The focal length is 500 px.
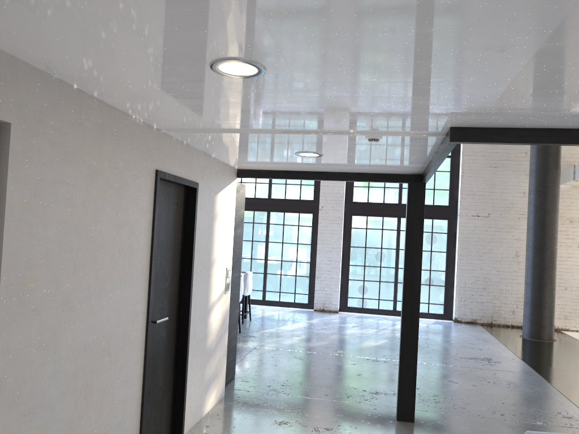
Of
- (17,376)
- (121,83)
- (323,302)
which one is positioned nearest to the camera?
(17,376)

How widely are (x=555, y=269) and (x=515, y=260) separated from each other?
1376 millimetres

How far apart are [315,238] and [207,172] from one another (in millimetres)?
7473

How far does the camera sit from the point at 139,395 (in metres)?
3.20

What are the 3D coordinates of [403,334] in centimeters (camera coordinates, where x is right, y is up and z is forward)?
(105, -101, 460)

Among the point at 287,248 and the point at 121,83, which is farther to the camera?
the point at 287,248

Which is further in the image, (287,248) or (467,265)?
(287,248)

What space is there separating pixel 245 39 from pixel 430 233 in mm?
10054

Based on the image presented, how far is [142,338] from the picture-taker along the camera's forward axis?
126 inches

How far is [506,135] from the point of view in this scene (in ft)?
8.94

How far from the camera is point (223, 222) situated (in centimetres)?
471

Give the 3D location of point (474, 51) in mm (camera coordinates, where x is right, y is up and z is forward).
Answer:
(623, 584, 1693)

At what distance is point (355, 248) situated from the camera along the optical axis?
450 inches

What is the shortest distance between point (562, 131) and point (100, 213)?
8.19ft

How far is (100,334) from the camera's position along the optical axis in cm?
272

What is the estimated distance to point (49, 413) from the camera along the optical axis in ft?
7.61

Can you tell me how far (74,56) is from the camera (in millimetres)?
1956

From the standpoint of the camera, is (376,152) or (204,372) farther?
(204,372)

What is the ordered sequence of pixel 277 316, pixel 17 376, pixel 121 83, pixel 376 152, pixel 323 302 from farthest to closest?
pixel 323 302
pixel 277 316
pixel 376 152
pixel 121 83
pixel 17 376

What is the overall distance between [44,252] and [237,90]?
1.13m

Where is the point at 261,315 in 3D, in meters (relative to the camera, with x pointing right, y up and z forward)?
(-0.57, -1.85, 10.20)

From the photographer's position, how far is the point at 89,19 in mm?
1601

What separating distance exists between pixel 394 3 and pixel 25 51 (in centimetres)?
142
